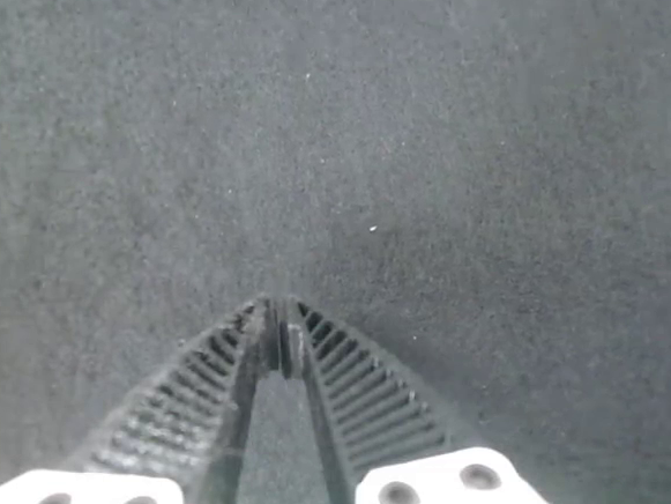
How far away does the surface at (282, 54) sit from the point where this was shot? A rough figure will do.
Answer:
It's roughly 0.14 m from the lens.
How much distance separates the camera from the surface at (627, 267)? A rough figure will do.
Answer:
0.14 m from the camera.
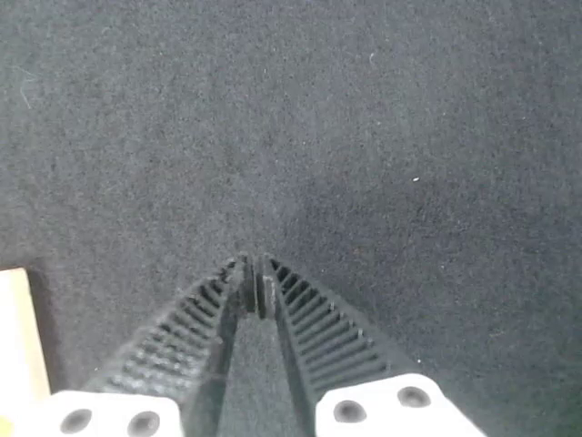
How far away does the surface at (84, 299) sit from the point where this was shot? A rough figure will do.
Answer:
It's roughly 0.15 m from the lens.
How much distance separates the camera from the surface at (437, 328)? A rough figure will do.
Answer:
0.14 m from the camera.
